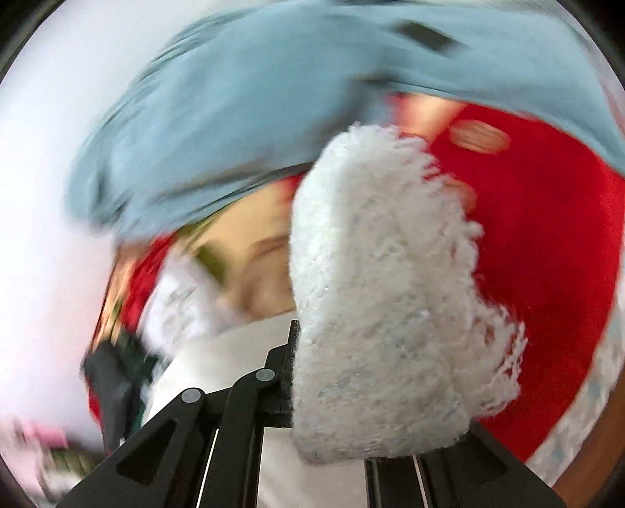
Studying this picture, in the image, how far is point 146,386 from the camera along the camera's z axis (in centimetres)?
39.1

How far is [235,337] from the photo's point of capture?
351 millimetres

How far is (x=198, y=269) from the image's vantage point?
16.55 inches

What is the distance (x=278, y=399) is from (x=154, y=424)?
0.146 ft

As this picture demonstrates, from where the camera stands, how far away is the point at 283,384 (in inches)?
3.07

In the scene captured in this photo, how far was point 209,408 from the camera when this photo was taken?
7.0 centimetres

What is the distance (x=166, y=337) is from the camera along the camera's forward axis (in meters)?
0.430

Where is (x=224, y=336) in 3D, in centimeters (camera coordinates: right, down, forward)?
(-13.1, 11.9, 36.0)

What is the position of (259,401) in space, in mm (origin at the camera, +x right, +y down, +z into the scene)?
(-16, 47, 71)

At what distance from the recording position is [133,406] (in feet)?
1.164

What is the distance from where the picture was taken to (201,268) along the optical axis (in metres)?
0.415

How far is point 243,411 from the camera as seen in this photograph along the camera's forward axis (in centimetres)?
6.3

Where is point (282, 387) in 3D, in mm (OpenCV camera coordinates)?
(-8, 44, 77)
